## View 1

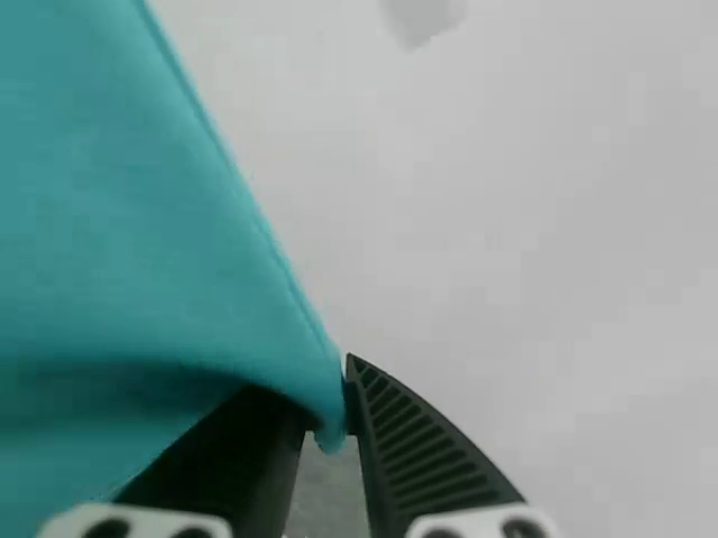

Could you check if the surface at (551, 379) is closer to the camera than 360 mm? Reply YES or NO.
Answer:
NO.
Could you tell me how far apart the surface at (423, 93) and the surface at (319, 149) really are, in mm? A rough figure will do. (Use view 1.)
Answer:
~114 mm.
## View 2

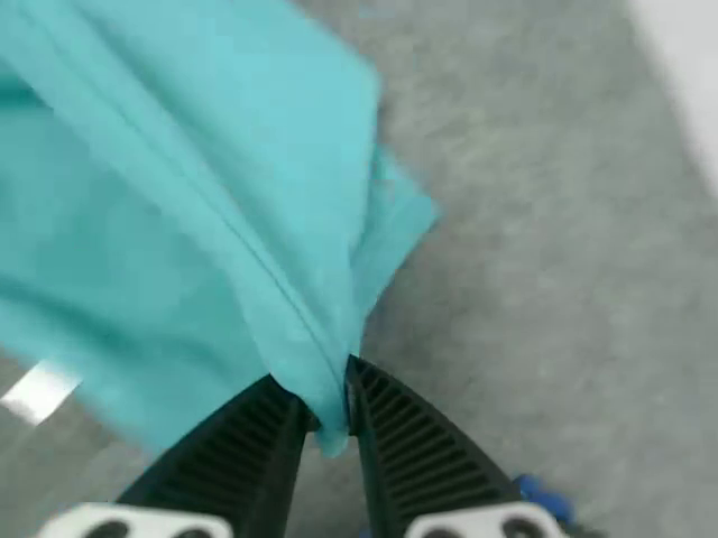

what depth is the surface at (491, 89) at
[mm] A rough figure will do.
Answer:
~251 mm.
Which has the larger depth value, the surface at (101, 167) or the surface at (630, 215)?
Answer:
The surface at (630, 215).
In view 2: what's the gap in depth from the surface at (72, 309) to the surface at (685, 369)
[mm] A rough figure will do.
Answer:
~180 mm.
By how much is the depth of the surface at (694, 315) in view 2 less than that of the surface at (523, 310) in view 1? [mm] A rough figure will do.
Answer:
136 mm.
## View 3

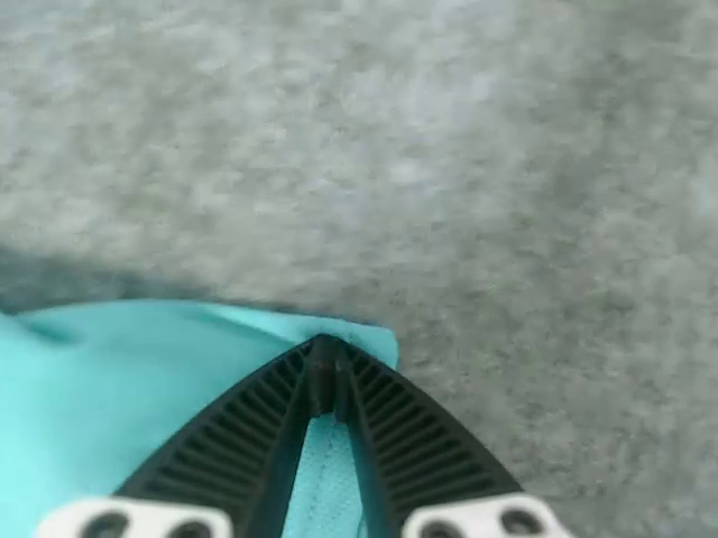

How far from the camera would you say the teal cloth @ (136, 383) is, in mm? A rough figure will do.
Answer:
~114 mm.
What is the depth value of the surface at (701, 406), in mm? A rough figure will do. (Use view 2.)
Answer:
~356 mm.
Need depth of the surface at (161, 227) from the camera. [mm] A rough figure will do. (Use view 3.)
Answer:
~118 mm.
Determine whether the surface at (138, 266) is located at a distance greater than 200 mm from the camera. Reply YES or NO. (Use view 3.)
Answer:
NO.
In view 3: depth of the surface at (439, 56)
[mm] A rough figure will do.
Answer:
~120 mm.
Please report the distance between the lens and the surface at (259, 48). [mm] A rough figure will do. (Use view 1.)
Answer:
~464 mm.
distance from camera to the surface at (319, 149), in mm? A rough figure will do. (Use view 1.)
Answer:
~505 mm.
